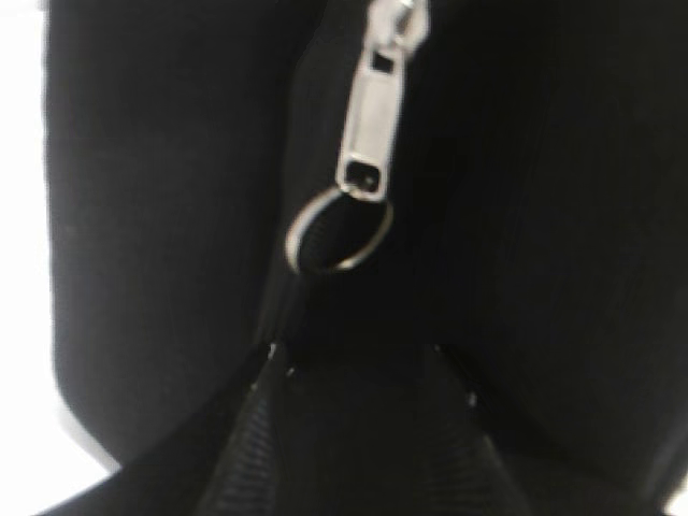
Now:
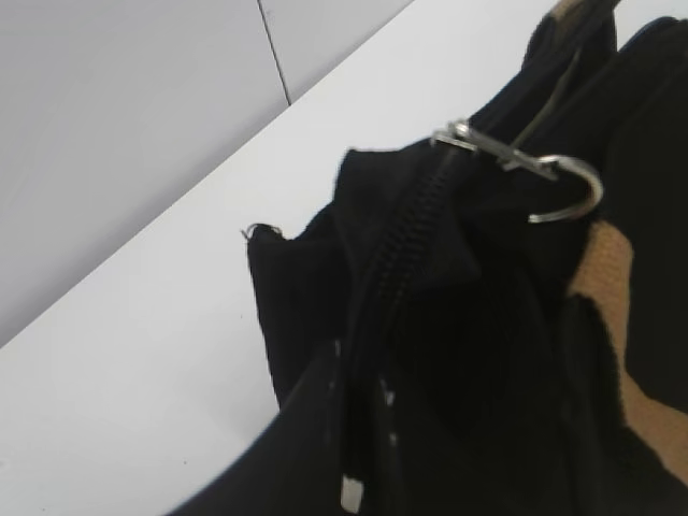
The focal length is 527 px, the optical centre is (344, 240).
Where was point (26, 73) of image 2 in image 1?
out of view
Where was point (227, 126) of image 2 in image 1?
out of view
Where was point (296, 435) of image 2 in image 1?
on the gripper
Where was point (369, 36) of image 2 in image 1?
out of view
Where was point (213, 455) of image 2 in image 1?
out of view
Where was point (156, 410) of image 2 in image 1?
out of view
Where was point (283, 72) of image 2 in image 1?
out of view
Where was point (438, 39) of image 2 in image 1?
out of view
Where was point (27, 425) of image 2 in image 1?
out of view
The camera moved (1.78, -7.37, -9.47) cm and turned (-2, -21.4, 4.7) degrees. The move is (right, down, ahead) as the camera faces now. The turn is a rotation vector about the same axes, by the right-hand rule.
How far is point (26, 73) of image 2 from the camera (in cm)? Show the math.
Same point in image 1: out of view, so can't triangulate
Depth by eye ≈ 32.7 cm
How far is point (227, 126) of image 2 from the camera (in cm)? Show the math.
Same point in image 1: out of view, so can't triangulate
Depth by eye ≈ 48.0 cm
